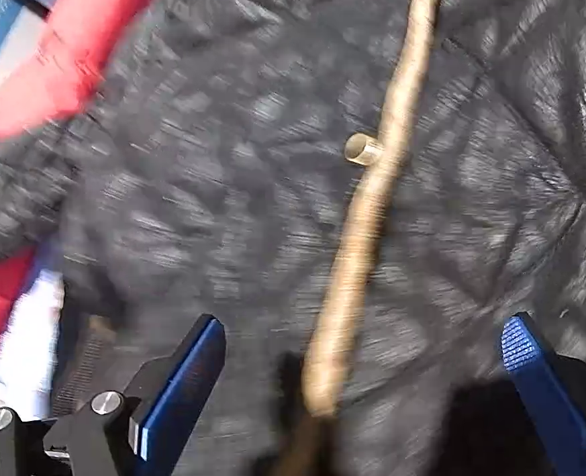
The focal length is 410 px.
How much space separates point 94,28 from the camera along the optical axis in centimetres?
40.9

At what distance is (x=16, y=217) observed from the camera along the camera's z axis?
14.19 inches

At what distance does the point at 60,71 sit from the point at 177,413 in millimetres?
460

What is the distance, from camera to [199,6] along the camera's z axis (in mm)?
264

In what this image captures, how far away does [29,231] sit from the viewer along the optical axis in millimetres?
375

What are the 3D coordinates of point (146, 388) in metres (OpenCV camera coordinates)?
(-0.034, 0.034, 0.085)

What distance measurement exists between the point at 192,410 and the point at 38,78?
46.8 cm

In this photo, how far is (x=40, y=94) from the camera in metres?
0.394

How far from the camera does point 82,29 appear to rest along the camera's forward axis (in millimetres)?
401

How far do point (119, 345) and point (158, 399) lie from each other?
150 millimetres

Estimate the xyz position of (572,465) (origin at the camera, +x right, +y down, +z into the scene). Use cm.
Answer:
(5.2, 4.7, 5.9)

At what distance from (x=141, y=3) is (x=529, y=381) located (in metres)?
0.557

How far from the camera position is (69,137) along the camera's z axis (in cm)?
38.3

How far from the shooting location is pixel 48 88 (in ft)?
1.299

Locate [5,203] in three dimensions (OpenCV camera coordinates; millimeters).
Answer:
(-310, -28, 361)

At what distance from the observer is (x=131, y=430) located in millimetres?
74

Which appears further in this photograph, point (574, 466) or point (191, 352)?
point (191, 352)

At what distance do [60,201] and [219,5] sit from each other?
0.769ft

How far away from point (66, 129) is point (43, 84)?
79mm
